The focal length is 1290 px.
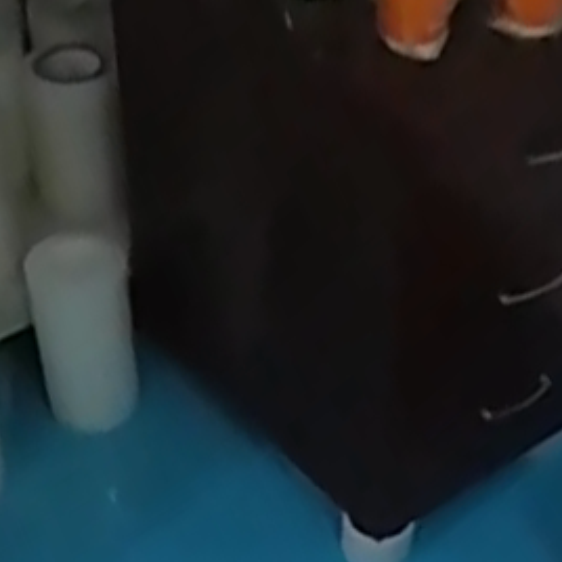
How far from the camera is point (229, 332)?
179.2 cm

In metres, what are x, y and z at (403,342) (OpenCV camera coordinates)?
(0.155, 0.079, 1.653)

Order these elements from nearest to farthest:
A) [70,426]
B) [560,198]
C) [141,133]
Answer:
[560,198]
[141,133]
[70,426]

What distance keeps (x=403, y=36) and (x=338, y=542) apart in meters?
0.70

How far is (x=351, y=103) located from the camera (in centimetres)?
158.3

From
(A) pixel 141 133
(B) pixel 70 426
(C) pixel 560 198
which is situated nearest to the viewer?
(C) pixel 560 198

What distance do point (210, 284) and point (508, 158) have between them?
454 millimetres

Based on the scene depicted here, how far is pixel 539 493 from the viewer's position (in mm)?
1816

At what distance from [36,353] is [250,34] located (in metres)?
0.58

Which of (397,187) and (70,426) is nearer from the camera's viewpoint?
(397,187)

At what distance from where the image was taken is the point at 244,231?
171.3 centimetres

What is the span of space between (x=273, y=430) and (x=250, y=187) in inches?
13.07

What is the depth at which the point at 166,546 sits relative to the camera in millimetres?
1756

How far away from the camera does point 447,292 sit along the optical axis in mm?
1612

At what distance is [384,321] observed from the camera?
1669 millimetres

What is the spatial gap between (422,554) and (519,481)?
0.572ft

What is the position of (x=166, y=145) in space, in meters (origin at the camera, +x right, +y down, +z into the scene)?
(-0.150, -0.177, 1.712)

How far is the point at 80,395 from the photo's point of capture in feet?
6.24

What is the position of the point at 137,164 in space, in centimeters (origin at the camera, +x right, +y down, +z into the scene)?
(-19.4, -15.7, 175.6)

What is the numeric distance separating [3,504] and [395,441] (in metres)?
0.57

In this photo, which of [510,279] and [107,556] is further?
[107,556]

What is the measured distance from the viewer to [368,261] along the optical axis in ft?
5.44

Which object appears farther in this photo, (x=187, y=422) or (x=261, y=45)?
(x=187, y=422)
